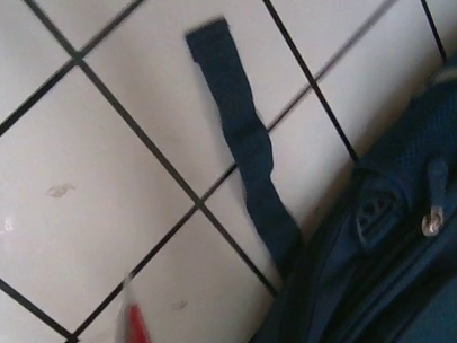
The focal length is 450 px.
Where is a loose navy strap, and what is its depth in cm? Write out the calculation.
Location: (244, 155)
Endpoints: (205, 25), (289, 260)
Apparent size = √((289 - 205)² + (260 - 25)²) = 250 px
Physical size ≈ 14.7 cm
Depth = focal length · physical size / apparent size = 450 · 14.7 / 250 = 26.5 cm
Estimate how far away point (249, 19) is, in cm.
23.5
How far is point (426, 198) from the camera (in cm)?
25.8
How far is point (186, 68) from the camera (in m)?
0.23
